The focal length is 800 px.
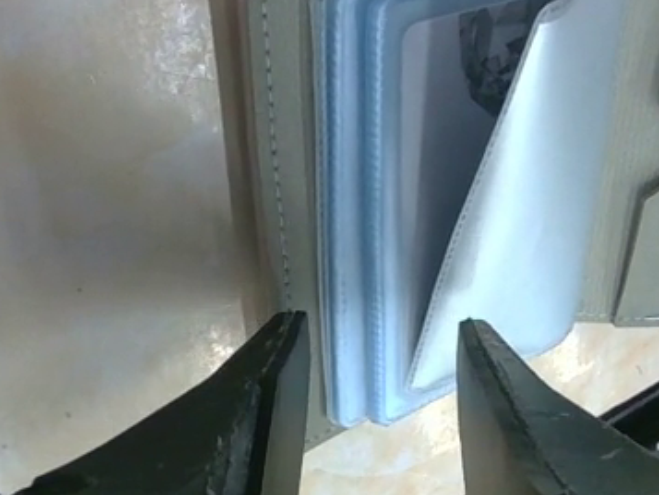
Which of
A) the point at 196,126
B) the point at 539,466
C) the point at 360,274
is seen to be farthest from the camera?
the point at 360,274

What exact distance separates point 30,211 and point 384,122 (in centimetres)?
5.8

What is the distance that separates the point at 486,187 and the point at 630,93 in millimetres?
47

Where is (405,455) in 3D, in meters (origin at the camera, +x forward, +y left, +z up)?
(0.208, -0.020, -0.054)

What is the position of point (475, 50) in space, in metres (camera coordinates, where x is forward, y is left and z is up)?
(0.140, -0.026, 0.035)

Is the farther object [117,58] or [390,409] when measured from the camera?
[390,409]

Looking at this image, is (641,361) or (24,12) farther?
(641,361)

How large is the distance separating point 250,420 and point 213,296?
0.190ft

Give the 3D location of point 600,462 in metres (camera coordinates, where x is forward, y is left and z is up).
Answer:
(0.079, -0.028, -0.022)

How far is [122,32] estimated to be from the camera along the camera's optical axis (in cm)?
12.0

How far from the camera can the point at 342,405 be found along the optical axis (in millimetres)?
168

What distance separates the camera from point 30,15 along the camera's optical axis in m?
0.112

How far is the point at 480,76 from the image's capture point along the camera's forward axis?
144 mm

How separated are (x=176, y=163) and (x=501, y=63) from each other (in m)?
0.061

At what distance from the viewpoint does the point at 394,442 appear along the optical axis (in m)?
0.203

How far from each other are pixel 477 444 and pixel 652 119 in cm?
10.2

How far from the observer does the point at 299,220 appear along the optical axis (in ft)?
0.481

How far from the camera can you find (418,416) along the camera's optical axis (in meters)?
0.203

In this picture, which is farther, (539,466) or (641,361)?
(641,361)

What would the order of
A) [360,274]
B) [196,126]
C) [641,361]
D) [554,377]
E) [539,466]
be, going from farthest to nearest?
[641,361] > [554,377] > [360,274] > [196,126] > [539,466]

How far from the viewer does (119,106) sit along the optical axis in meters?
0.125

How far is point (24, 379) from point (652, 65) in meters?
0.140

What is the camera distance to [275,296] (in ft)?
0.507
